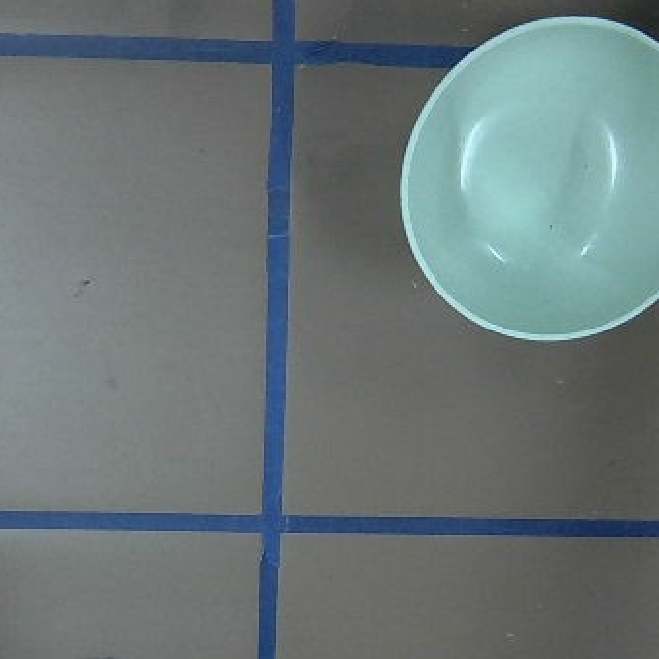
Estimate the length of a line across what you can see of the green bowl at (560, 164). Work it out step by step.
Physical size ≈ 13.6 cm
Edge pixels: (561, 18), (561, 339)
Size in the image = 339 − 18 = 321 px
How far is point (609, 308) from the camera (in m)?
0.410
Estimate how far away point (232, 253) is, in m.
0.443
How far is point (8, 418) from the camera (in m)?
0.464
